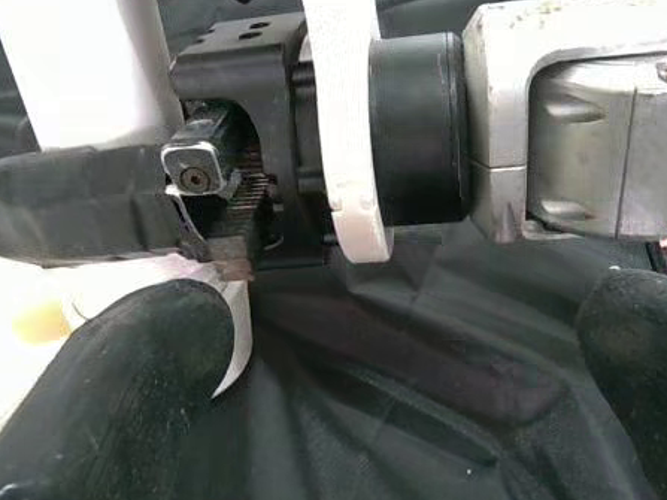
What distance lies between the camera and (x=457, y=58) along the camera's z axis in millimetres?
119

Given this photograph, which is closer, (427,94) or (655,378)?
(655,378)

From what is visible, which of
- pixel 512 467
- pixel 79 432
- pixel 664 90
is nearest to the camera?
pixel 79 432

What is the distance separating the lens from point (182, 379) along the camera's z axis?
0.272ft

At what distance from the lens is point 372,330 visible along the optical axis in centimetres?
22.4

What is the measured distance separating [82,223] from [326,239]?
0.173ft

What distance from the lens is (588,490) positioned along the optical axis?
0.18m

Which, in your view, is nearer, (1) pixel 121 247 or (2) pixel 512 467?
(1) pixel 121 247

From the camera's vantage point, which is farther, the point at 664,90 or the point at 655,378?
the point at 664,90

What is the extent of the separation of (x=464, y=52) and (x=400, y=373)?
12.4 cm

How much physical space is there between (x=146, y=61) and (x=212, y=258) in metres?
0.05

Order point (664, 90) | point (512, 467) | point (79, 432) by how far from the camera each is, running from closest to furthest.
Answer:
point (79, 432)
point (664, 90)
point (512, 467)

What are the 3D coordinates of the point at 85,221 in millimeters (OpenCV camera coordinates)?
(-53, -6, 131)

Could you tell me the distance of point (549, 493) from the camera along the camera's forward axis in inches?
7.20

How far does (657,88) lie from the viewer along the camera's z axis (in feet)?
0.34

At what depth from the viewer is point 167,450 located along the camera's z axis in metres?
0.07

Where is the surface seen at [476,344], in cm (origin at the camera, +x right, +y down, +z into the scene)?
(5.3, 3.5, 21.9)

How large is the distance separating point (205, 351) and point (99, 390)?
2.7 cm

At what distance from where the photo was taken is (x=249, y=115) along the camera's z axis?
0.411 feet

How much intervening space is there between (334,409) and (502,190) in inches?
4.41

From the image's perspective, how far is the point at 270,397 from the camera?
206 mm

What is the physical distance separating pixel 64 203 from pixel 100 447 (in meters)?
0.08

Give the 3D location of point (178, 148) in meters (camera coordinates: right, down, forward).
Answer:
(-0.030, -0.020, 0.118)
